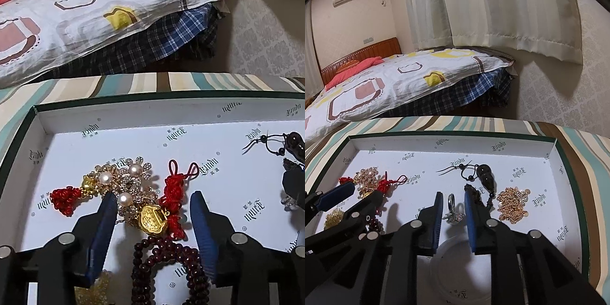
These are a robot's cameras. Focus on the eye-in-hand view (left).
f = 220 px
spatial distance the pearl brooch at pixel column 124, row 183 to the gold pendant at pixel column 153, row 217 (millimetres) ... 30
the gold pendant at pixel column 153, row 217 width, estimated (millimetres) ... 17
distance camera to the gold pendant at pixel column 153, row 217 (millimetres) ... 129
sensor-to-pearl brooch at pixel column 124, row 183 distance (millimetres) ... 143
